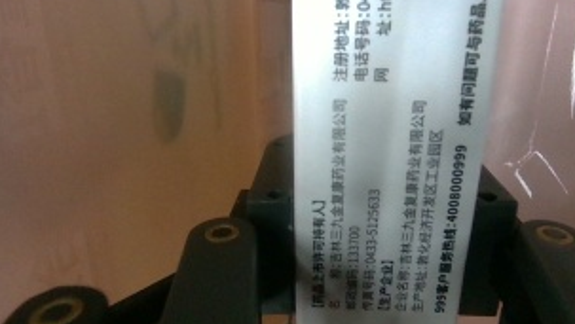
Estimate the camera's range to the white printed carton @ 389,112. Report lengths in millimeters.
64 mm.
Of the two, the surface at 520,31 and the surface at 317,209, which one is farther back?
The surface at 520,31.
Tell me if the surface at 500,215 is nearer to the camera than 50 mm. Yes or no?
No.
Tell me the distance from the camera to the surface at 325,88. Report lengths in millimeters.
64 mm.
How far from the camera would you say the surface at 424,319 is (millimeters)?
77 mm.
